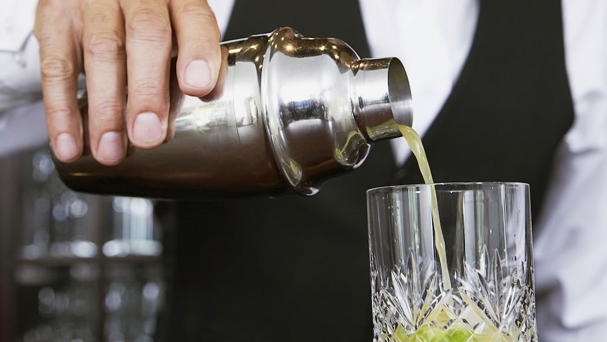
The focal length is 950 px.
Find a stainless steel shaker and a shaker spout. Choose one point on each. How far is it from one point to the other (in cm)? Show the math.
Stainless steel shaker: pixel (263, 124), depth ≈ 50.2 cm
Shaker spout: pixel (382, 98), depth ≈ 49.2 cm
Difference in the image plane ≈ 6.3 cm
Depth difference = 50.2 - 49.2 = 1.0 cm
Straight-line distance = √(difference in the image plane² + depth difference²) = √(6.3² + 1.0²) = 6.4 cm
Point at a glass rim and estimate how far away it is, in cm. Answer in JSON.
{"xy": [444, 186], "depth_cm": 44.6}
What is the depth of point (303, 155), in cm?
50.8
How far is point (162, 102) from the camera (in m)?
0.517
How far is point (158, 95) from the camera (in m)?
0.514
